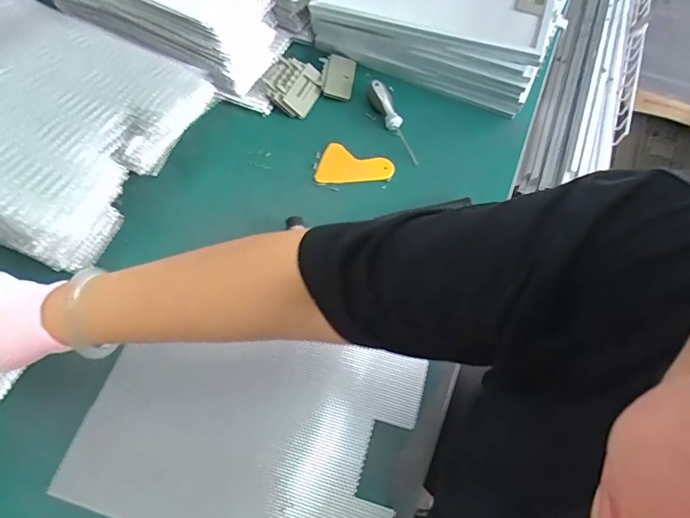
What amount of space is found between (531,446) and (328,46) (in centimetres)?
67.1

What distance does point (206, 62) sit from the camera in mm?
651

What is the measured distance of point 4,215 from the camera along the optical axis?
1.396 ft

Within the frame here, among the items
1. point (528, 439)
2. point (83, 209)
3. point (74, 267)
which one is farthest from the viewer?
point (74, 267)

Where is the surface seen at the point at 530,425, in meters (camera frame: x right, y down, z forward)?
(0.103, 0.093, 0.258)

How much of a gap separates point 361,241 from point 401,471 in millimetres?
276

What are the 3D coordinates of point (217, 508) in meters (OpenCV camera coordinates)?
(-0.138, 0.270, 0.504)

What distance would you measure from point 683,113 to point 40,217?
130.0 centimetres

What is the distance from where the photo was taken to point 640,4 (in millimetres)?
1000

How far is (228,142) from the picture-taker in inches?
25.90

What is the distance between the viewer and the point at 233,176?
0.634 m

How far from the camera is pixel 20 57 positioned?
51.9 cm

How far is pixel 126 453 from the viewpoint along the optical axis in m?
0.492

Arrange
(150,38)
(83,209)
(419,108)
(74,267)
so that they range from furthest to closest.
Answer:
(419,108)
(150,38)
(74,267)
(83,209)

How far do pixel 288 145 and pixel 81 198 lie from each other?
0.299 m

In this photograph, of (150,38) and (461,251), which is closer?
(461,251)

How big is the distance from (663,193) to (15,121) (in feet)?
1.827

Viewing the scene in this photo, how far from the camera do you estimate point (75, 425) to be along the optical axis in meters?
0.486

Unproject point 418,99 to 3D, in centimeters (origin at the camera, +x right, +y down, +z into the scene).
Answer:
(11.9, -25.8, 75.1)

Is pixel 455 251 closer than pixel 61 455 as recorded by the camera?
Yes

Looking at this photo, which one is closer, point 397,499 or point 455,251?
point 455,251

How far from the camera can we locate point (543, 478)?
244 millimetres

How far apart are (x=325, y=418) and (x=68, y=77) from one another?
1.529 feet
